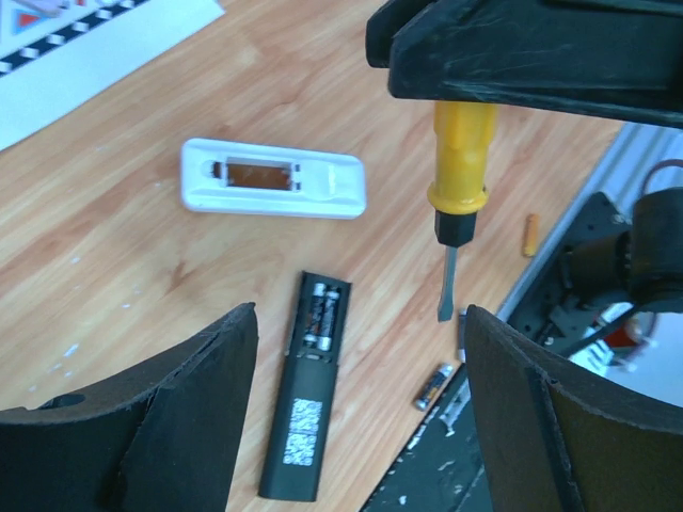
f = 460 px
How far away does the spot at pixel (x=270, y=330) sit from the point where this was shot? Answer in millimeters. 323 millimeters
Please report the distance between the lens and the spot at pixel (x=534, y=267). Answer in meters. 0.423 meters
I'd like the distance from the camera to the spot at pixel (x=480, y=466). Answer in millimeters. 359 millimeters
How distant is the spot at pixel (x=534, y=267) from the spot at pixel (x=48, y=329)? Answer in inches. 15.0 inches
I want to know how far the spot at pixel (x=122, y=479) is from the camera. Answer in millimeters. 66 millimeters
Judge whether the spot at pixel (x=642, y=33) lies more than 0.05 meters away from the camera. Yep
